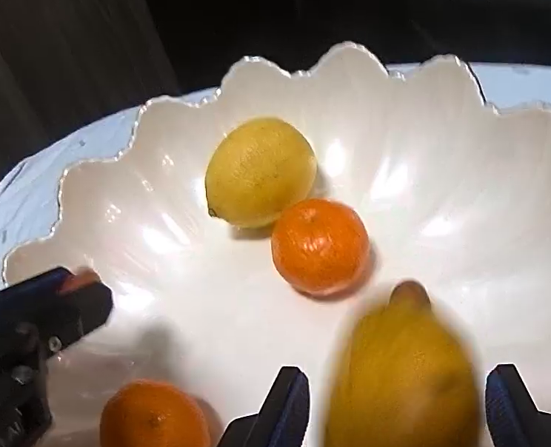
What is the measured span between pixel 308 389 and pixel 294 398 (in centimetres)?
1.1

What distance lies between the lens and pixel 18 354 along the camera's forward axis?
0.398ft

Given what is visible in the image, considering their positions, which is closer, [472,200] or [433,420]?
[433,420]

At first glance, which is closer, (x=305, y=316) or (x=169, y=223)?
(x=305, y=316)

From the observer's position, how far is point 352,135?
0.247 m

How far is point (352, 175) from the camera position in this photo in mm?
247

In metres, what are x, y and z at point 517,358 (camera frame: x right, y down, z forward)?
(0.091, 0.052, 0.151)

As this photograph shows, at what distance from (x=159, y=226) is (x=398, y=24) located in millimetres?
318

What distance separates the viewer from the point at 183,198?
26.6cm

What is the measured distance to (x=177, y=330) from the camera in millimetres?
228

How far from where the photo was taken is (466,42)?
39.0 cm

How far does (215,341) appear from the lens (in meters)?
0.218

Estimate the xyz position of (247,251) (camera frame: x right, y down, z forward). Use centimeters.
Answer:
(-1.5, 1.5, 24.7)

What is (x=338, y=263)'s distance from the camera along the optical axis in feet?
0.632

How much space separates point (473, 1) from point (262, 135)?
0.270 meters

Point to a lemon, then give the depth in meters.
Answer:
(259, 172), 0.222 meters

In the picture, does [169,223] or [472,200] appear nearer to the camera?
[472,200]

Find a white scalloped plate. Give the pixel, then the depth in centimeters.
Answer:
[499, 189], 18.6 centimeters

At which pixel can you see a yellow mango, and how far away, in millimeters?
[399,413], 85 millimeters

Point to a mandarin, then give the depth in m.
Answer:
(319, 246), 0.195 m

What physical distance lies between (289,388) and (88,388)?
145 mm
